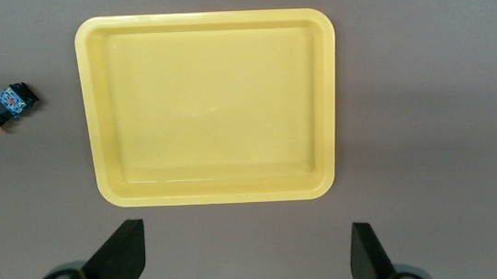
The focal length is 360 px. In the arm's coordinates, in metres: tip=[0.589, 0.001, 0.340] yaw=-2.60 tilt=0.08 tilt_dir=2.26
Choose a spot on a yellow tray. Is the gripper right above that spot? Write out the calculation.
Yellow tray: at (210, 106)
Going straight down, the gripper lands at: (262, 96)
Gap right in the picture ≈ -0.073 m
Gap up in the picture ≈ -0.012 m
Picture right, in the arm's axes = (cos(yaw), sin(yaw)) = (cos(-2.60), sin(-2.60)) = (-0.857, -0.516)
Picture up, in the arm's axes = (-sin(yaw), cos(yaw)) = (0.516, -0.857)
Move = gap right × picture right + gap up × picture up = -0.073 × (-0.857, -0.516) + (-0.012) × (0.516, -0.857) = (0.056, 0.048) m
Target = tip + move = (0.589, 0.001) + (0.056, 0.048) = (0.645, 0.049) m
Distance to move = √(0.056² + 0.048²) = 0.074 m
Lined up (within 0.02 m)? 0.074 ≥ 0.02, so no
